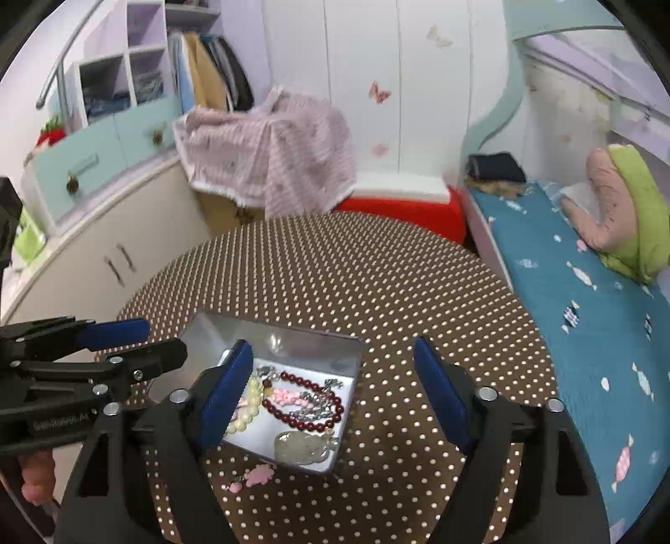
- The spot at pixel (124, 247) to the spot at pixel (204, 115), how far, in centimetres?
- About 62.7 centimetres
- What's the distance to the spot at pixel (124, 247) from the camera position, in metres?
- About 0.682 metres
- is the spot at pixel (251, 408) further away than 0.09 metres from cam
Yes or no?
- Yes
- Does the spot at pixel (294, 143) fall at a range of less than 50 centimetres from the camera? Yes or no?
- No
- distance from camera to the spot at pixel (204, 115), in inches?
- About 33.2 inches
